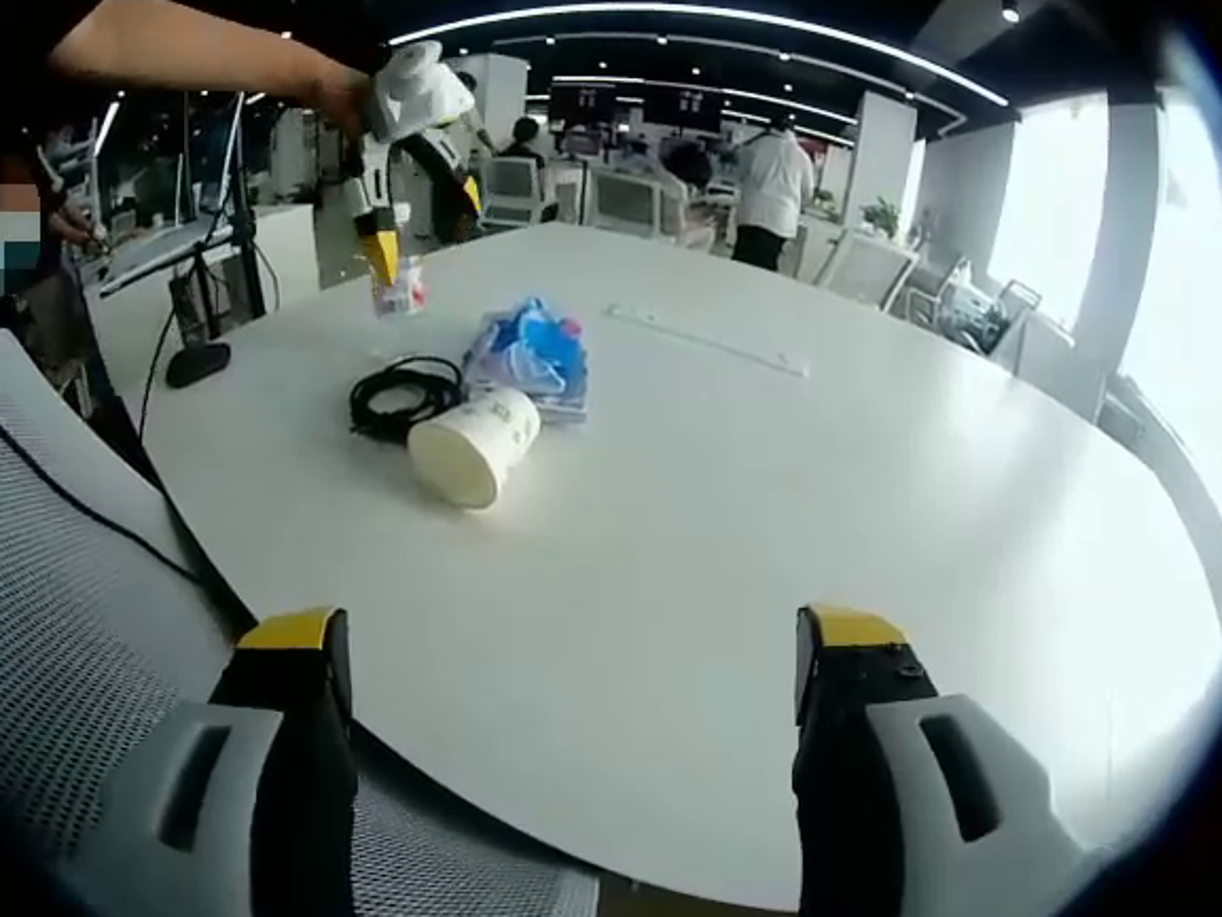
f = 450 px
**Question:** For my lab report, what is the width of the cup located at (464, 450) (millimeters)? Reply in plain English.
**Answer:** To grasp the cup located at (464, 450), the gripper must open about 60 mm.

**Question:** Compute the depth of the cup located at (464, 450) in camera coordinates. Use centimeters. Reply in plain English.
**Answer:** Looking through the camera, the cup located at (464, 450) is about 28.5 cm away.

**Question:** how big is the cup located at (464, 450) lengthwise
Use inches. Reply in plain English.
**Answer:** Physically, the cup located at (464, 450) is about 3.8 in in length.

